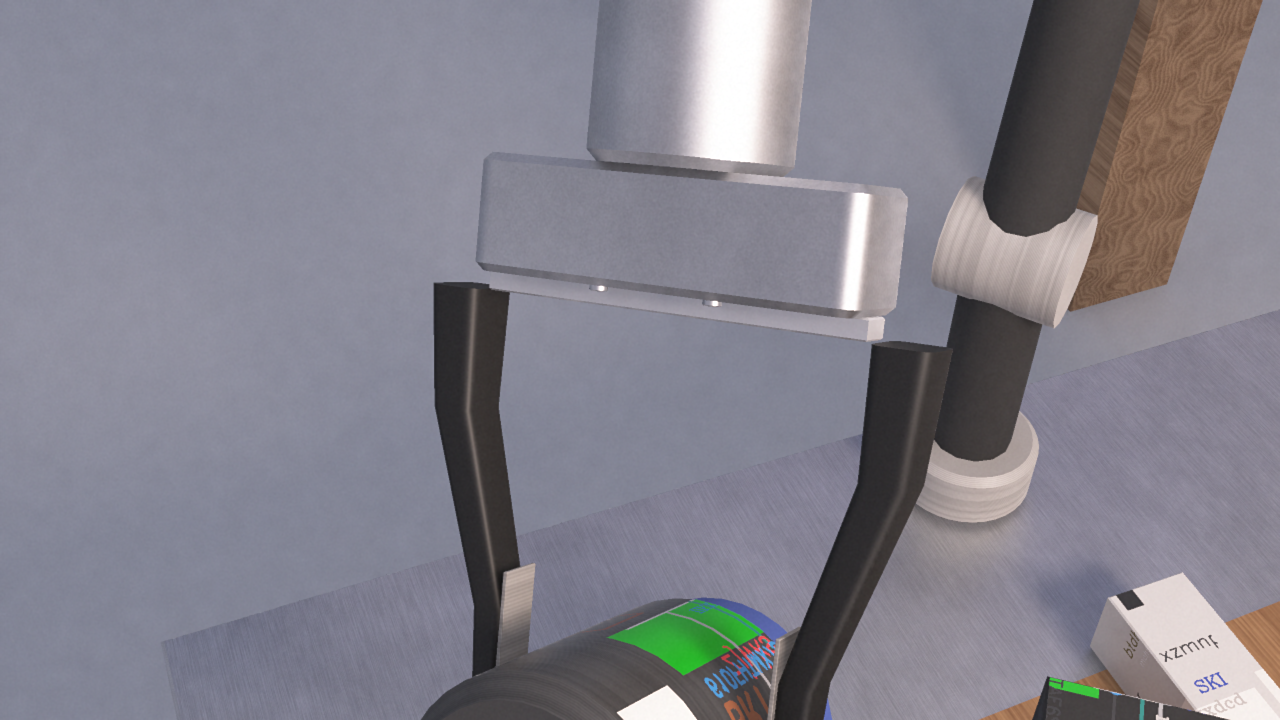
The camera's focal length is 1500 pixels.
1. How far is the spot at pixel (1135,625) from me, looking through this camera (m)? Round it.
0.70
2. How far is the spot at pixel (645,695) from me, looking through this camera (m)? Round it.
0.38
3. How far is the spot at pixel (789,106) from me, looking through this camera (m)? Round it.
0.39
4. How far is the spot at pixel (390,203) from me, looking through this camera (m)? Round it.
2.20
5. How far is the spot at pixel (490,64) from me, looking through this camera (m)? Round it.
2.47
6. How far is the spot at pixel (1211,409) from me, looking through this camera (m)? Round it.
0.87
7. What's the distance from my viewpoint to the spot at pixel (1156,665) (m)? Round it.
0.69
